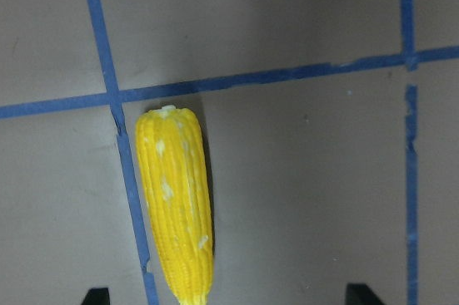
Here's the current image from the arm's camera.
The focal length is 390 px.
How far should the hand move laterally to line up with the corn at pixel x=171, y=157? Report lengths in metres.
left by 0.030 m
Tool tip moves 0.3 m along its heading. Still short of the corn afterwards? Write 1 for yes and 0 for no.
0
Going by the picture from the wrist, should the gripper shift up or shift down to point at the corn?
up
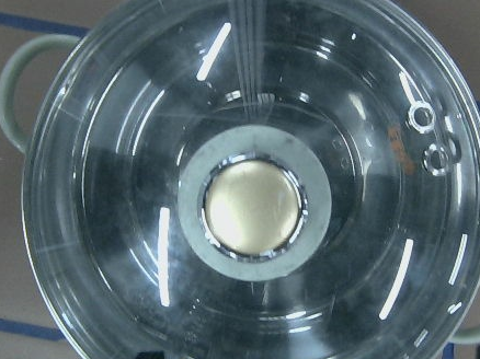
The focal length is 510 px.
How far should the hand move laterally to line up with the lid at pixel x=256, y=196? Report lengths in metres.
left by 0.021 m
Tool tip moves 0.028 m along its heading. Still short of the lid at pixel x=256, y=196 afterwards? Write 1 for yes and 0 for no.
1
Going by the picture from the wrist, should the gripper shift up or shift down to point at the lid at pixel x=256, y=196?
up
